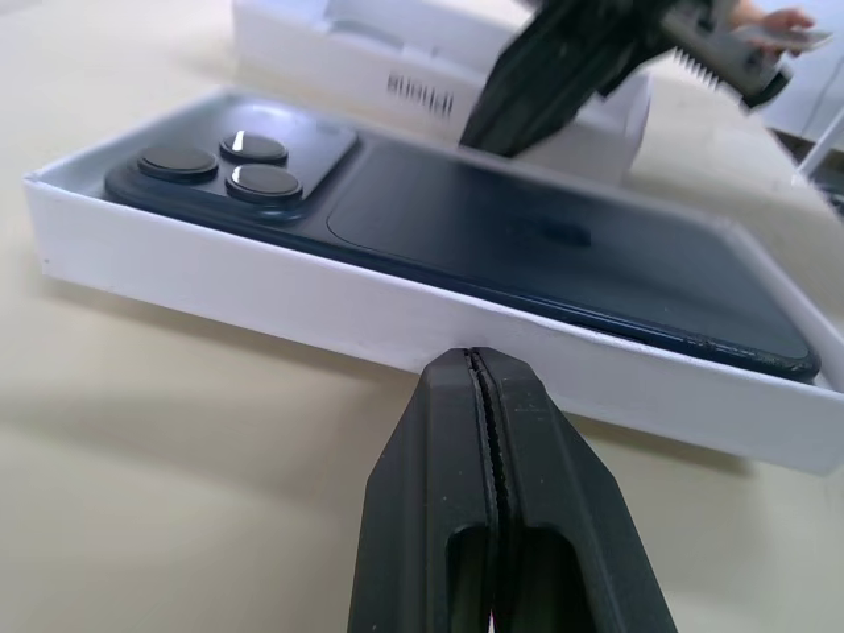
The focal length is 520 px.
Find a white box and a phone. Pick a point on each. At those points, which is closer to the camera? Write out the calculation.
White box: pixel (405, 65), depth ~ 21.8 cm
Phone: pixel (268, 172), depth ~ 11.0 cm
Depths: 11.0 < 21.8
Closer: phone
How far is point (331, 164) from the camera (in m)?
0.128
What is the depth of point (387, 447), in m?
0.071
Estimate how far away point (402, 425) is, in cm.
7.4
